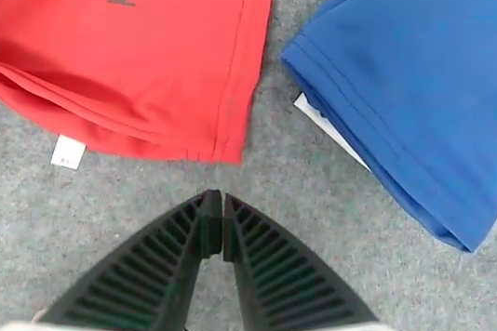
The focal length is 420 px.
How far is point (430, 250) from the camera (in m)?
0.277
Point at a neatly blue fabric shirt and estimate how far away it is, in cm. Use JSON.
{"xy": [417, 59], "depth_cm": 23.4}
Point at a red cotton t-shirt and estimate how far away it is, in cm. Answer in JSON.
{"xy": [113, 25], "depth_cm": 24.6}
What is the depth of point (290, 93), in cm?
26.0
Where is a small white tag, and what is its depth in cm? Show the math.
Pixel: (69, 151)
Edge pixels: (64, 166), (73, 139)
Size in the image = sqrt((73 - 64)^2 + (166 - 139)^2) = 28 px
Physical size: about 1.6 cm
Distance from the camera = focal length * physical size / size in the image = 420 * 1.6 / 28 = 24.0 cm
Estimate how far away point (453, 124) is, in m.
0.233
